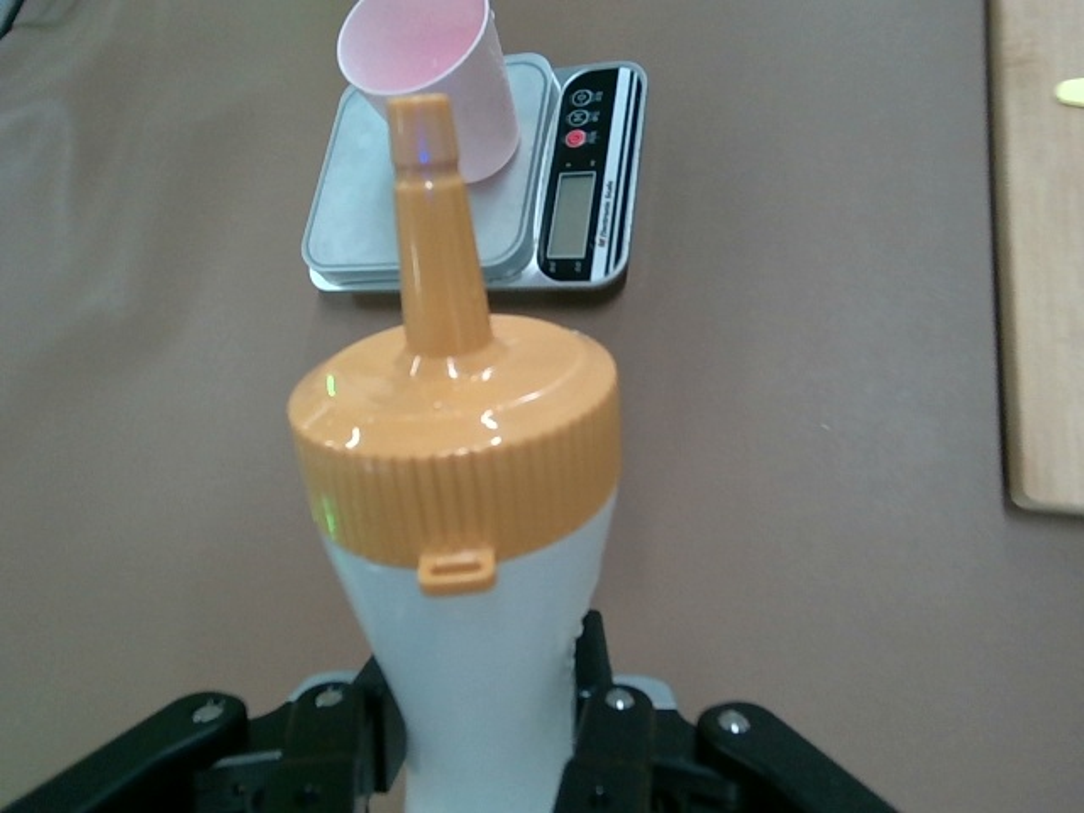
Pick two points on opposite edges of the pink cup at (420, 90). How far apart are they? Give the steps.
True span ≈ 6.7 cm
Edges: (369, 101), (505, 72)
Span in the image = √((505 − 369)² + (101 − 72)²) = 139 px
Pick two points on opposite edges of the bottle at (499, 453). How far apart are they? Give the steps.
True span ≈ 4.7 cm
Edges: (298, 453), (619, 453)
Span in the image = 619 − 298 = 321 px
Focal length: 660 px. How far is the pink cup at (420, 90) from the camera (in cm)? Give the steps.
Distance = focal length × true span / span in the image = 660 × 6.7 / 139 = 31.8 cm
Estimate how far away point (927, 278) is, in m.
0.319
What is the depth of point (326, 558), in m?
0.374
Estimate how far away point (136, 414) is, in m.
0.450
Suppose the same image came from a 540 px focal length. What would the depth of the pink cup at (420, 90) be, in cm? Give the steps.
Distance = focal length × true span / span in the image = 540 × 6.7 / 139 = 26.0 cm
